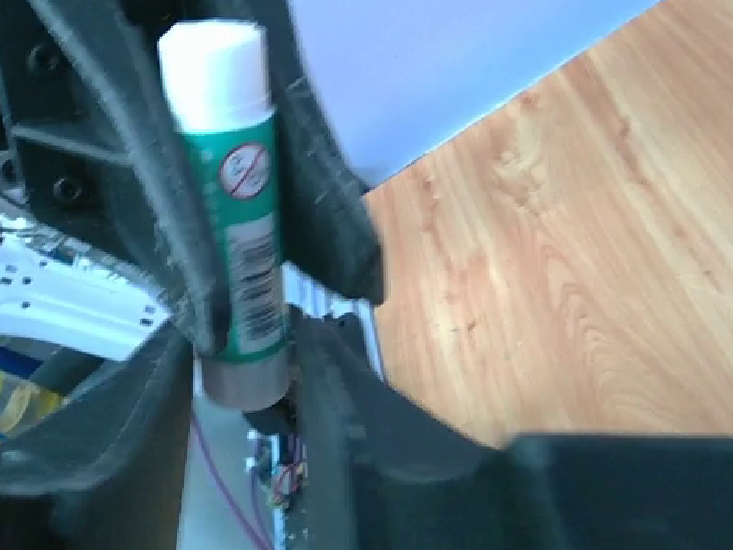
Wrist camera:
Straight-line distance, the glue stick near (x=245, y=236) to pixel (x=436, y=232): 53.9 cm.
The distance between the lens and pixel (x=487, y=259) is 59.6 cm.
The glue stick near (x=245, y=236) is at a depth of 11.7 cm.
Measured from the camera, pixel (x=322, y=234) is 11.7 cm away.
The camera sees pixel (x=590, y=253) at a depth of 54.1 cm.
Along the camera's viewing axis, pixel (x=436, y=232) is 64.8 cm out.
